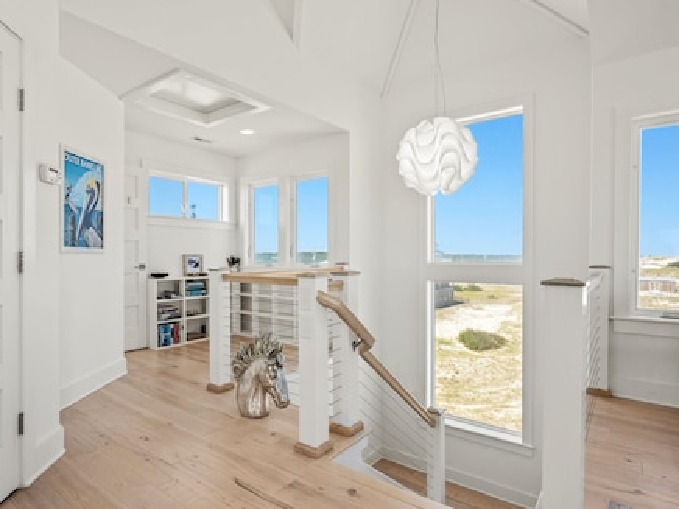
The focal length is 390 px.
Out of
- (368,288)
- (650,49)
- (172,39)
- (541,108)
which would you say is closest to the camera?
(172,39)

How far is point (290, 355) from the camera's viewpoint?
14.8 feet

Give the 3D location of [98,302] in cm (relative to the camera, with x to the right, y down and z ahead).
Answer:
(-218, 44, 337)

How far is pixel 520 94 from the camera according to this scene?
410 centimetres

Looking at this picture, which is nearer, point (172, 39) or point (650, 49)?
point (172, 39)

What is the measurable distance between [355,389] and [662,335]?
2.58 metres

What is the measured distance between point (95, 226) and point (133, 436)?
1941 mm

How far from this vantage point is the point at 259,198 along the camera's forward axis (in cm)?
603

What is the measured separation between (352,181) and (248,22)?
189cm

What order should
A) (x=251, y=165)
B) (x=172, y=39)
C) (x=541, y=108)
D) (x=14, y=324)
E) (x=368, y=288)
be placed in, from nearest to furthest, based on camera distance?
(x=14, y=324) < (x=172, y=39) < (x=541, y=108) < (x=368, y=288) < (x=251, y=165)

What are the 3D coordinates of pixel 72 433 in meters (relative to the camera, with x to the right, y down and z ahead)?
(-1.75, 1.17, 2.40)

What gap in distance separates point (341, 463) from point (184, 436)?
3.31ft

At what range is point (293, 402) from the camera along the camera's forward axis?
120 inches

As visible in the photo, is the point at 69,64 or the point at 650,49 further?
the point at 650,49

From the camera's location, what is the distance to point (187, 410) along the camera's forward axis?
2798mm

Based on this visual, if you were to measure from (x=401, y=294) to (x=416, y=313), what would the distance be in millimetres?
293

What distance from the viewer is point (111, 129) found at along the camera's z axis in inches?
139

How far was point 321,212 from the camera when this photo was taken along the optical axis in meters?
5.40

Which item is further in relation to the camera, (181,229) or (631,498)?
(181,229)

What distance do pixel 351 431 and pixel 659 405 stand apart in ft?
8.24

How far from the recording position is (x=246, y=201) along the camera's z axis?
6.06 metres

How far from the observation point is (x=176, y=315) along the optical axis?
200 inches

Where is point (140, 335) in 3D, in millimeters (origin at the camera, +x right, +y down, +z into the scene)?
(-2503, 1020, 4698)
